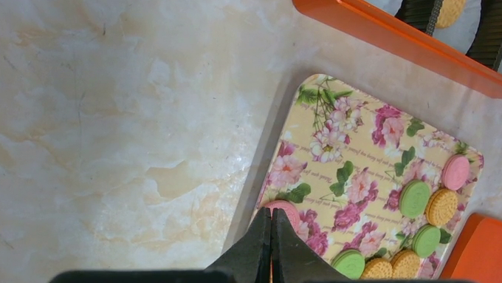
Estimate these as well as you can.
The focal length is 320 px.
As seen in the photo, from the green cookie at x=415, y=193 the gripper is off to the left.
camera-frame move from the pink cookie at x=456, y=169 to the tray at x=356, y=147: 5.7 in left, 0.8 in up and 3.0 in back
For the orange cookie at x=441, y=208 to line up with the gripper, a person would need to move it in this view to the left.
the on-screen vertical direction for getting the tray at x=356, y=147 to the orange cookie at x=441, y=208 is down
